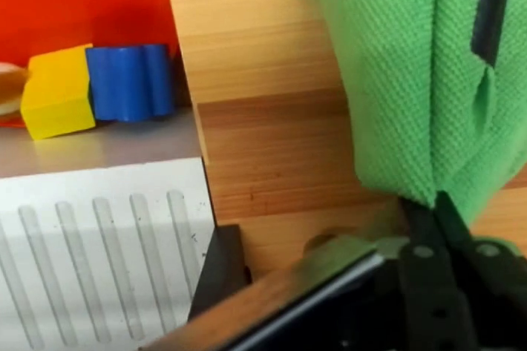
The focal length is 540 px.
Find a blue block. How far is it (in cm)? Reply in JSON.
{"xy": [128, 70], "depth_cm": 29.4}
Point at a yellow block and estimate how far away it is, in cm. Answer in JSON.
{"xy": [56, 101], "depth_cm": 30.3}
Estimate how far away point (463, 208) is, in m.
0.173
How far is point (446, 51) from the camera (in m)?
0.158
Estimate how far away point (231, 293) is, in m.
0.237
